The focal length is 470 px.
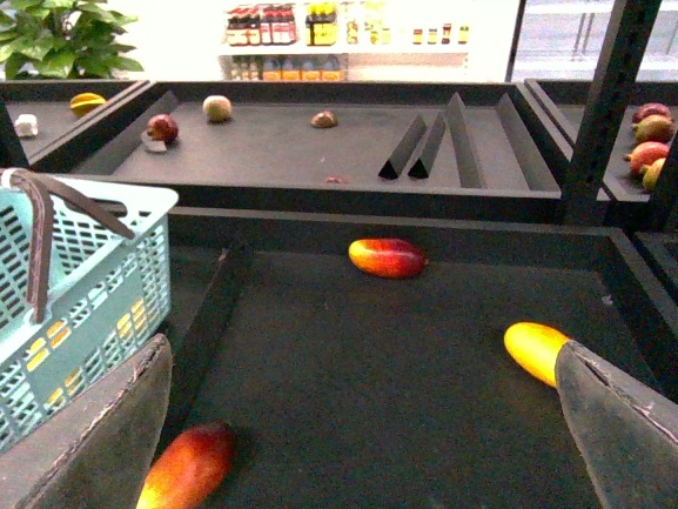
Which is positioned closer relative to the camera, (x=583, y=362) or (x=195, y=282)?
(x=583, y=362)

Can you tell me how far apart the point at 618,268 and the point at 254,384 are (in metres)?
0.564

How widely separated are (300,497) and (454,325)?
1.068ft

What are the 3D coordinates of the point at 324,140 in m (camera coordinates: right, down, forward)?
(-0.040, -0.315, 1.292)

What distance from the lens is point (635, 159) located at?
1.041 m

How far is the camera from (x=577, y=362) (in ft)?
0.310

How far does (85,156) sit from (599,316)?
118.2cm

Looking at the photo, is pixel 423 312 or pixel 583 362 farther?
pixel 423 312

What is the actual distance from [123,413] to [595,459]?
0.282ft

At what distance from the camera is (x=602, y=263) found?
76.6 centimetres

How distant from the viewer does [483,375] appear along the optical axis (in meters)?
0.606

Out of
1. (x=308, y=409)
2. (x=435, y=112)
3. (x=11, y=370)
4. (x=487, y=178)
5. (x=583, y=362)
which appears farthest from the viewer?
(x=435, y=112)

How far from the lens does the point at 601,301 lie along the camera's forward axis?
0.727 meters

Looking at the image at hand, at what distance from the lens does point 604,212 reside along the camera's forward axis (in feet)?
2.714

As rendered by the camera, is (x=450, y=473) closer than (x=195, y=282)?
Yes

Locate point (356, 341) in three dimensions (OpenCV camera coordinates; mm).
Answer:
(24, 121, 657)

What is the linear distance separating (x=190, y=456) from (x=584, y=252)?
2.186 ft

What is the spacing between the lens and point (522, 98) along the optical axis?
1.339 meters

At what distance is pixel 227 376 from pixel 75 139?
0.857m

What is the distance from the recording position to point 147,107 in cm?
147.4

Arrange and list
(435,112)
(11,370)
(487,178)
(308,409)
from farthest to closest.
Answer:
(435,112)
(487,178)
(308,409)
(11,370)

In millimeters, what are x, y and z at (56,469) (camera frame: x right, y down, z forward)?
(-39, 30, 63)

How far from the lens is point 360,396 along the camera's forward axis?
582 mm
